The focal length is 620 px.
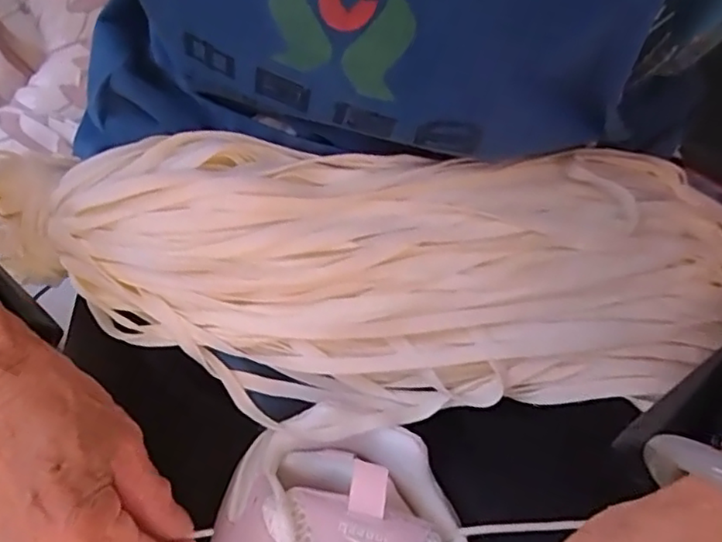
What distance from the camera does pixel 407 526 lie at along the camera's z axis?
27.2 cm

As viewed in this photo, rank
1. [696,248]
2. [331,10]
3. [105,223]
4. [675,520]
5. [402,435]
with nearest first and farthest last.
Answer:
[675,520] → [331,10] → [105,223] → [402,435] → [696,248]

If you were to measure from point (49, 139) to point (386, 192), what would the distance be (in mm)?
514

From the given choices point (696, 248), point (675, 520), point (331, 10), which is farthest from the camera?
point (696, 248)

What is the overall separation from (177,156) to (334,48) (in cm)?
9.9

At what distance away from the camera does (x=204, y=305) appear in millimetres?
306

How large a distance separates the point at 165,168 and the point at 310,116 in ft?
0.25

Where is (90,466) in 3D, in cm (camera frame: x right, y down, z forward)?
(-9.8, 7.1, 21.1)

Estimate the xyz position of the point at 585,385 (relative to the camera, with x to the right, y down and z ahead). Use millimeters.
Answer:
(106, 55, 323)

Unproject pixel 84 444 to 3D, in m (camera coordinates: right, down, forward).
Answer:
(-0.100, 0.063, 0.211)

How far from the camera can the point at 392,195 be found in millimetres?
322

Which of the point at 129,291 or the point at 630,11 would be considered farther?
the point at 129,291

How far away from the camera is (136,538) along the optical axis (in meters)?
0.22

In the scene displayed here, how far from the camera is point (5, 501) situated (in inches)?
7.85

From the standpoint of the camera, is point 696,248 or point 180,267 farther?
point 696,248

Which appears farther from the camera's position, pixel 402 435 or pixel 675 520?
pixel 402 435

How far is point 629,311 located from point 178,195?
8.95 inches

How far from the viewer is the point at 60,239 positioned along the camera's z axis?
294mm

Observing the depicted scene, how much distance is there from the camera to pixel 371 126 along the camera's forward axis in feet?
0.98

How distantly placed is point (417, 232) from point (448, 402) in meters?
0.09

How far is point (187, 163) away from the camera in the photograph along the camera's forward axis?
29.9 centimetres

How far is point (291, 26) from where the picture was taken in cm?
25.4

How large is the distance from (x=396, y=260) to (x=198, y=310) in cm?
10.2
